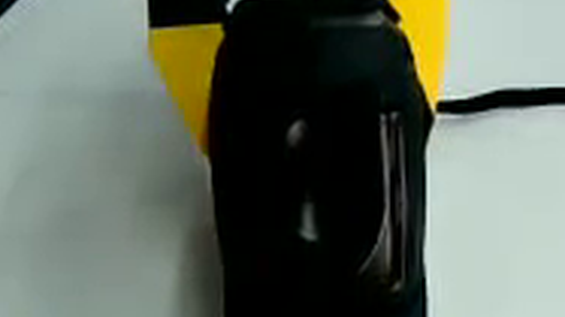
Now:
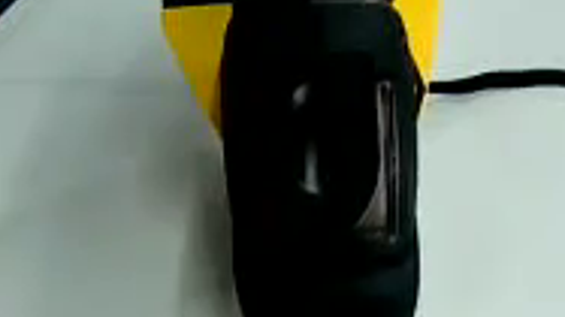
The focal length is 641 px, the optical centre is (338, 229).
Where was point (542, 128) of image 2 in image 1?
[554, 146]
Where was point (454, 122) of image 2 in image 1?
[464, 141]
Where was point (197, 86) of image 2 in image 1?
[187, 112]
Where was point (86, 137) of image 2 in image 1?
[78, 153]
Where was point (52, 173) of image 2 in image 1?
[43, 192]
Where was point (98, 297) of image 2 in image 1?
out of view
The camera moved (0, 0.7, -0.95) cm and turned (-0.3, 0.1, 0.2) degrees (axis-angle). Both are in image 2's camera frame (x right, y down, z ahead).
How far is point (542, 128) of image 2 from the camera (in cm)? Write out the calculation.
In image 1: (554, 146)
Lens distortion: too large to triangulate
Depth by eye ≈ 24.8 cm
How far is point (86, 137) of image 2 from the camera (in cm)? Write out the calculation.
In image 1: (78, 153)
Lens distortion: too large to triangulate
Depth by eye ≈ 25.5 cm
